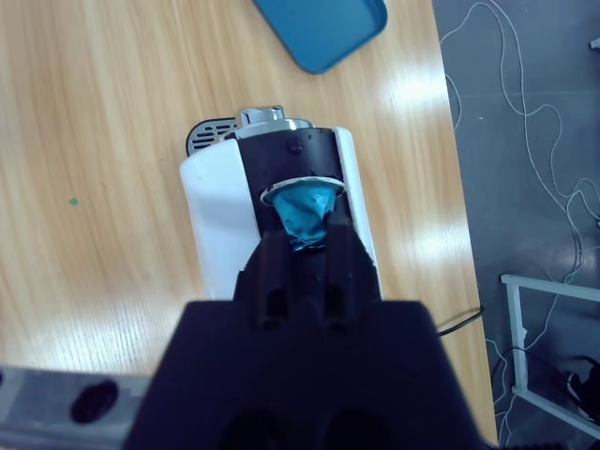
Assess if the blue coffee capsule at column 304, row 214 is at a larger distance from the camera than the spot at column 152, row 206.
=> no
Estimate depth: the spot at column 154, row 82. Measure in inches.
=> I'd say 12 inches.
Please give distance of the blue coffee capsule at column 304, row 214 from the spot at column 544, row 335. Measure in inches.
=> 92 inches
